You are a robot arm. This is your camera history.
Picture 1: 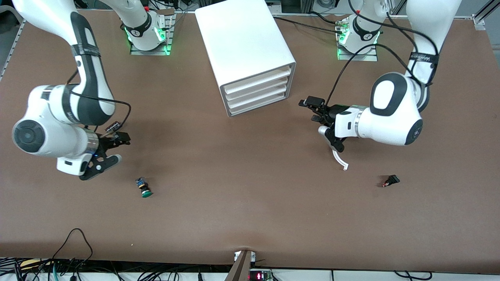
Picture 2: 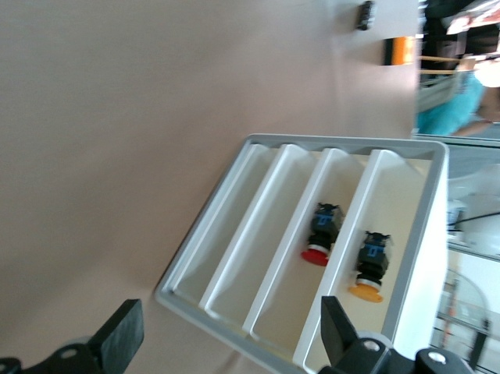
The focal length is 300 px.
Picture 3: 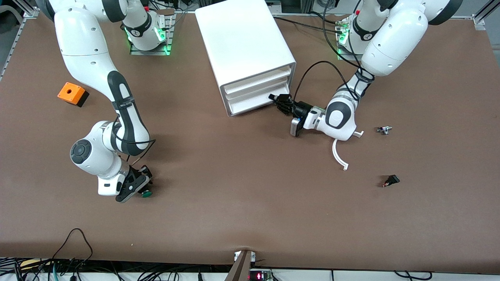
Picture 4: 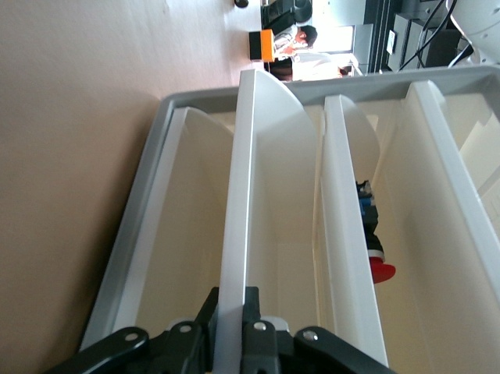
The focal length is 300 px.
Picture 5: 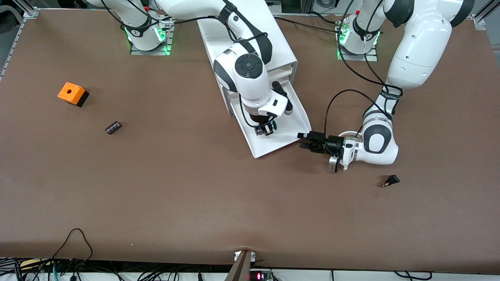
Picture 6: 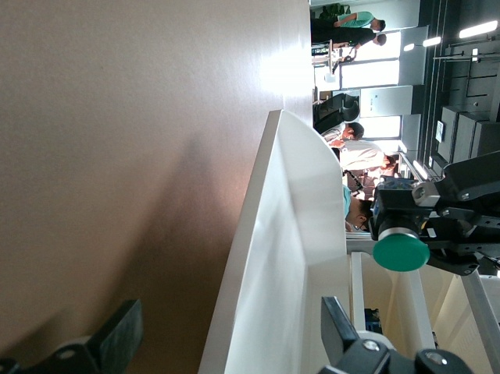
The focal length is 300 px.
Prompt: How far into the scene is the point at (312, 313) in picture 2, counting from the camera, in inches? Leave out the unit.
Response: 11.3

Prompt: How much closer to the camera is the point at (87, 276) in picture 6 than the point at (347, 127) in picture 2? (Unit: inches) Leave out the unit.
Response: 25.8

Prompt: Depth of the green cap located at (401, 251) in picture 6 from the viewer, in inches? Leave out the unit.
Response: 12.4

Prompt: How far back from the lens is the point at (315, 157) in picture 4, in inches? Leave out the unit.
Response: 11.6

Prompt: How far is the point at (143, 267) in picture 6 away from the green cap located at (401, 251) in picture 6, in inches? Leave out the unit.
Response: 10.0

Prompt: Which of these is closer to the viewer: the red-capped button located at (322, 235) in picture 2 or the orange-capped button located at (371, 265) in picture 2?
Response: orange-capped button

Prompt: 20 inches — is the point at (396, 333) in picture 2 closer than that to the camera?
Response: yes

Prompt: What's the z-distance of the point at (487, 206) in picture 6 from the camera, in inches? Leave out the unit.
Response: 11.7

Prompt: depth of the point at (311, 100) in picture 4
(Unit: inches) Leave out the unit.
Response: 10.4

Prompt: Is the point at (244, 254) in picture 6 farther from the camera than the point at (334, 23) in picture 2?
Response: no

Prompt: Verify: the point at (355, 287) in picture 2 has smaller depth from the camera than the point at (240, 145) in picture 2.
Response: yes

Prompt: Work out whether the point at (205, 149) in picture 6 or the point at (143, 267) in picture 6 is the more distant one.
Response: point at (205, 149) in picture 6

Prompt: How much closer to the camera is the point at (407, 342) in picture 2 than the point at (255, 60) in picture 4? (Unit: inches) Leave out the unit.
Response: 22.0

